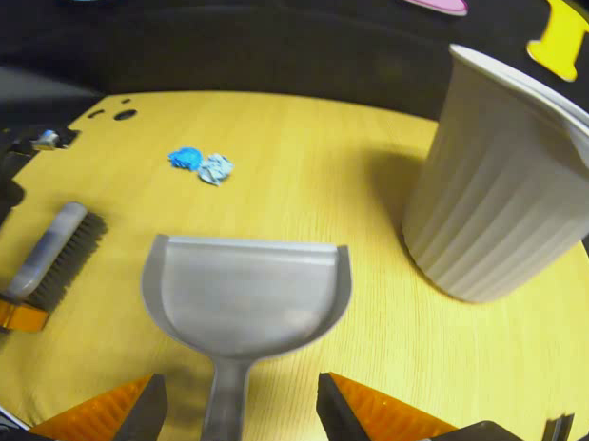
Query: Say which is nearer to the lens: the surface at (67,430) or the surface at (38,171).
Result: The surface at (67,430)
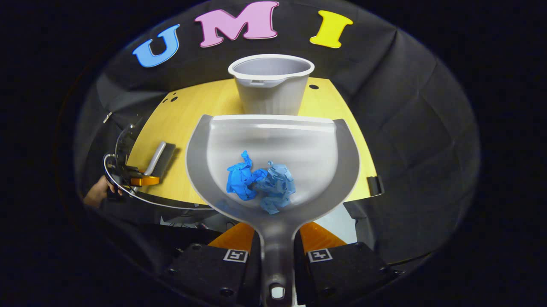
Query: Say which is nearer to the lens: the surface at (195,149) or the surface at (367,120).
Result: The surface at (195,149)
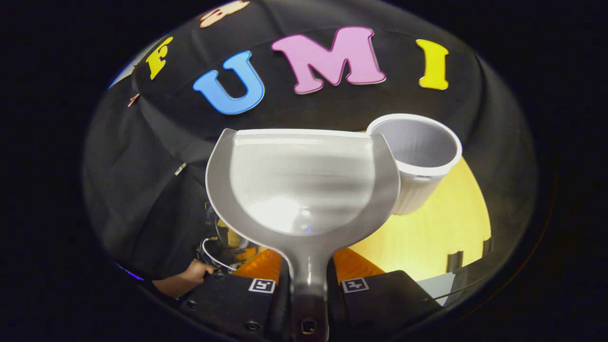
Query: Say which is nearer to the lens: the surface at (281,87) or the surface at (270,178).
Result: The surface at (270,178)
